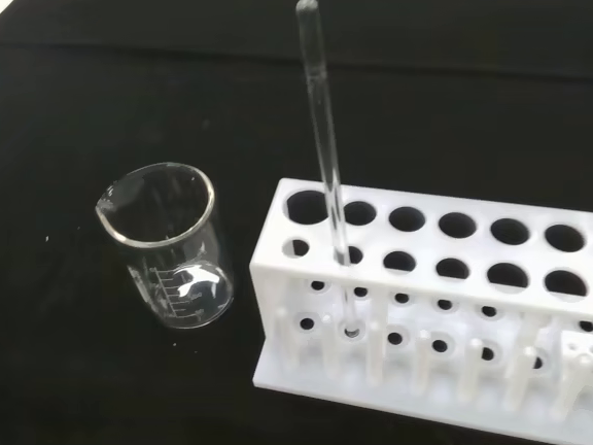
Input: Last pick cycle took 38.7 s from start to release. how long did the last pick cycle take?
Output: The last pick cycle took 38.7 s.
Input: How far away from the viewer does the spot at pixel column 440, row 61 sit?
Output: 593 millimeters
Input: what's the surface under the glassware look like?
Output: plain black surface
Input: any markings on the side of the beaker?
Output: Yes, it has a printed scale of short horizontal lines.
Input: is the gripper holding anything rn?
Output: no gripper or held object visible
Input: distance camera the white test tube rack at column 439, row 293
Output: 329 millimeters
